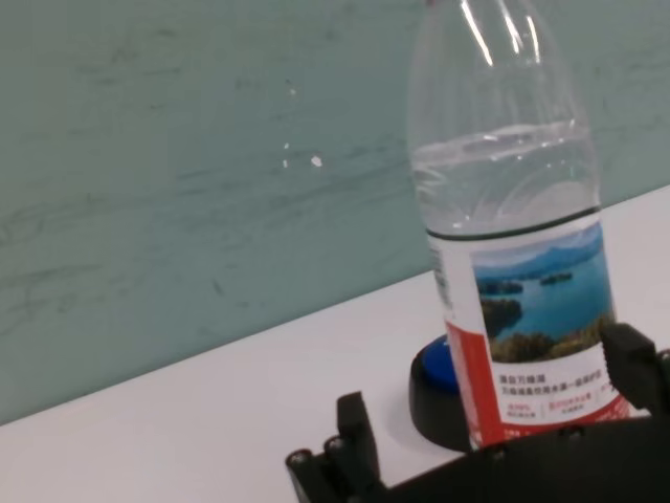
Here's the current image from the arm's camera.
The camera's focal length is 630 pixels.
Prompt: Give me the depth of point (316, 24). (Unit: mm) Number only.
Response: 493

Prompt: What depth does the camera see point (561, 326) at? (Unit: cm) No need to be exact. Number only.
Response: 21

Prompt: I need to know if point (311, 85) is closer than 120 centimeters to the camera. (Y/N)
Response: Y

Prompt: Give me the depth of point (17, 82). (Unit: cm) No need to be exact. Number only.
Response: 43

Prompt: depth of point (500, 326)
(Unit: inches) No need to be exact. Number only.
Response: 8

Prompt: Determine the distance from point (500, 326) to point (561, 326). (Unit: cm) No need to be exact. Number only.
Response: 2

